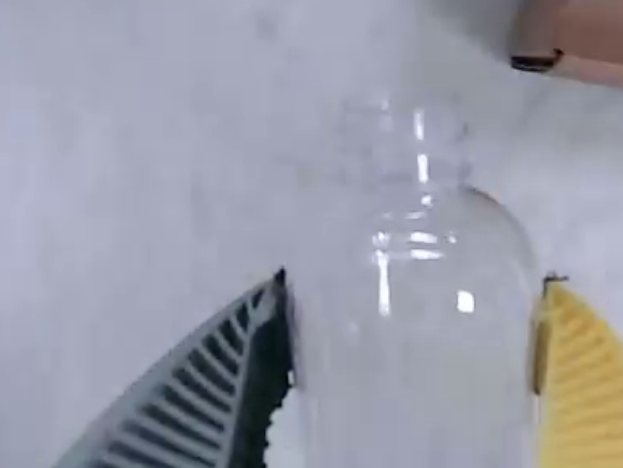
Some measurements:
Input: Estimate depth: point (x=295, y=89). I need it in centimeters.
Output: That's 23.7 cm.
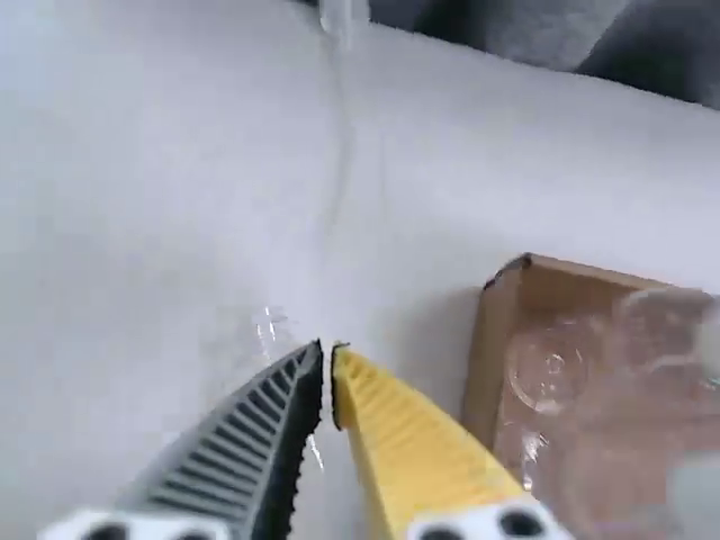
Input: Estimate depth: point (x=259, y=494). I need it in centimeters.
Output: That's 8.3 cm.
